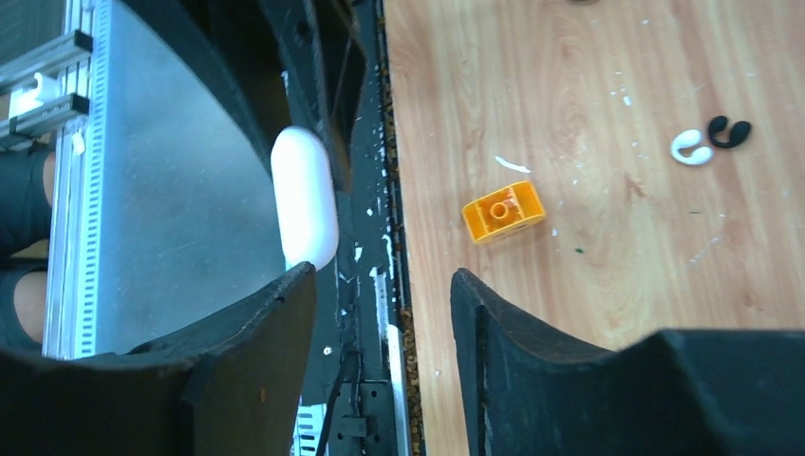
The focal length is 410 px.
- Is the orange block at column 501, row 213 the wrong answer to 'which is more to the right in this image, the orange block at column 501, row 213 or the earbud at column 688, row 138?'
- Yes.
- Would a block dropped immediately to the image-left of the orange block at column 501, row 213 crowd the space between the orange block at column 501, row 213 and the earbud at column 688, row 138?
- No.
